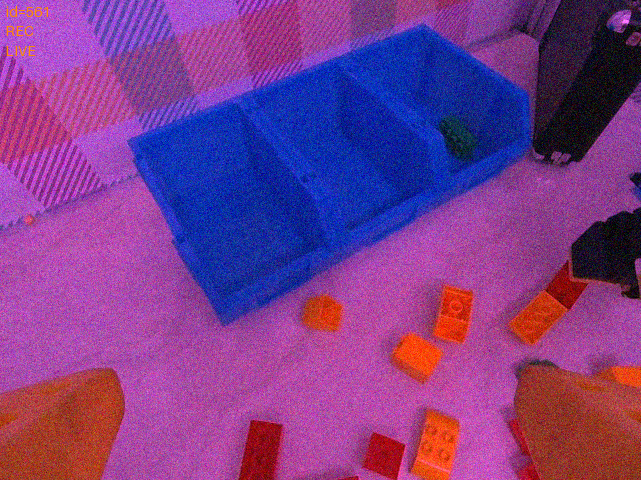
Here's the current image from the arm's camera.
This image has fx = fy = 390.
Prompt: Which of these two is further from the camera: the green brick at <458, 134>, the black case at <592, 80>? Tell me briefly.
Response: I'd go with the green brick.

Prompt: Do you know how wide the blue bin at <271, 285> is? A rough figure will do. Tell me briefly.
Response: About 25 centimeters.

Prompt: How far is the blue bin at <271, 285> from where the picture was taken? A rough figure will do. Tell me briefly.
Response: 42 centimeters.

